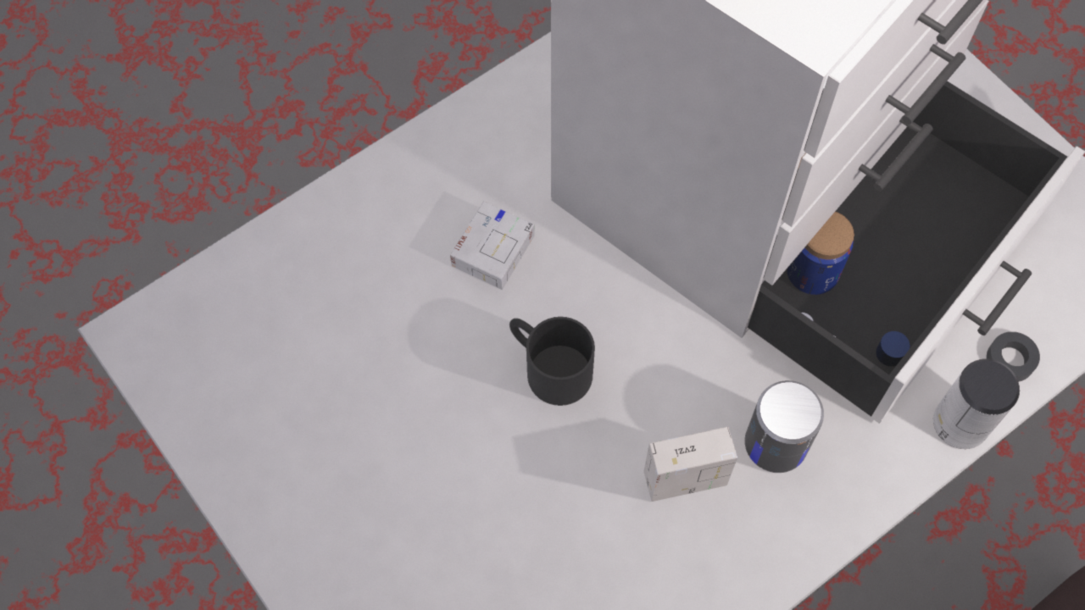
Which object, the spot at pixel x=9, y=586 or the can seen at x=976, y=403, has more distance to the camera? The spot at pixel x=9, y=586 is farther.
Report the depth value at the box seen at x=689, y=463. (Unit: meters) Approximately 1.49 m.
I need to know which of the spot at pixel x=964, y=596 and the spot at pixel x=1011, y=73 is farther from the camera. The spot at pixel x=1011, y=73, I'd say.
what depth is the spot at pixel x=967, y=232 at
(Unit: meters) It's roughly 1.71 m from the lens.
